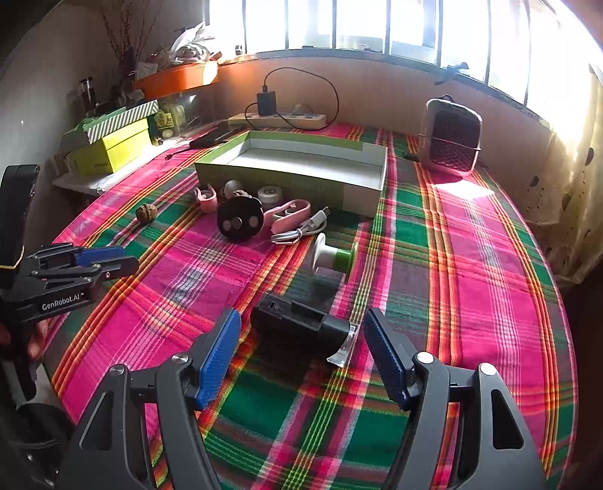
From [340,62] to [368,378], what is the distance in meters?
0.664

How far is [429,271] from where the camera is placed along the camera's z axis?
7.25 inches

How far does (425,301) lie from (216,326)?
153mm

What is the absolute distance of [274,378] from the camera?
126 mm

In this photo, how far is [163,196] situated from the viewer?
285 millimetres

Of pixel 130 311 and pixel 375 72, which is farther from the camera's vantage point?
pixel 375 72

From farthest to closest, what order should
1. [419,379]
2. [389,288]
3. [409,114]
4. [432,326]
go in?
[409,114]
[389,288]
[432,326]
[419,379]

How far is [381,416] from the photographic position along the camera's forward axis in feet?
0.346

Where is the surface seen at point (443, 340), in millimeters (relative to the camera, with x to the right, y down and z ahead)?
(105, 64, 138)

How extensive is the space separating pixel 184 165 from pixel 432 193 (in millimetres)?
417

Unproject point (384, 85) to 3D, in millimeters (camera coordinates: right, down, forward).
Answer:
(216, -429, 452)

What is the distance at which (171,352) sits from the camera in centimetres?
13.4

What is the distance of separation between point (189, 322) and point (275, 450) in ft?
0.351

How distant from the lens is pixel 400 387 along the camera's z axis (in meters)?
0.064

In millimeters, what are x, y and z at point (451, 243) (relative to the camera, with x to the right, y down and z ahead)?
(162, -10, 211)

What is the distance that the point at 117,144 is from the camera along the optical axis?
37.8 cm

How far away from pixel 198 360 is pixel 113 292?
0.172m

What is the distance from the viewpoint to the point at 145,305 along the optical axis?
0.159 m

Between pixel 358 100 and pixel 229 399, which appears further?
pixel 358 100

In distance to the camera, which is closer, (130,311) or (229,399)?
(229,399)

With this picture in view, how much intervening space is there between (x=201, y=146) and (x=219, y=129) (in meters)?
0.118

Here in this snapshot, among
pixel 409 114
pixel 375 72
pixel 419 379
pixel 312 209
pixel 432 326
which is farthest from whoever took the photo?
pixel 409 114

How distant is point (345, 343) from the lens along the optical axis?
0.123 meters
